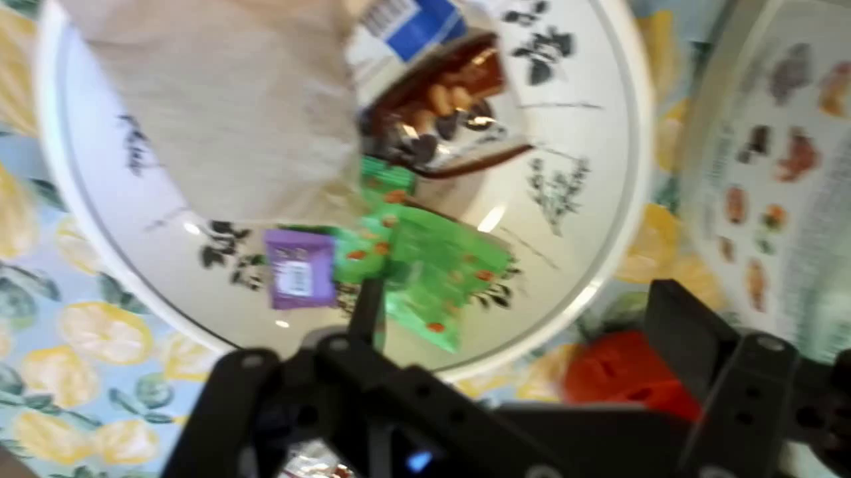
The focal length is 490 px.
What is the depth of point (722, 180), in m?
0.28
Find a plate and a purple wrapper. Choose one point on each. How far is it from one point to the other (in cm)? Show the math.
Plate: pixel (556, 201), depth: about 32.8 cm
Purple wrapper: pixel (300, 251), depth: about 33.6 cm
Gap across the image: about 17.8 cm
Depth gap = 33.6 - 32.8 = 0.8 cm
Straight-line distance = sqrt(gap across the image^2 + depth gap^2) = sqrt(17.8^2 + 0.8^2) = 17.8 cm
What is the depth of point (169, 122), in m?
0.27
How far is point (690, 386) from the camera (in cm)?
13.4
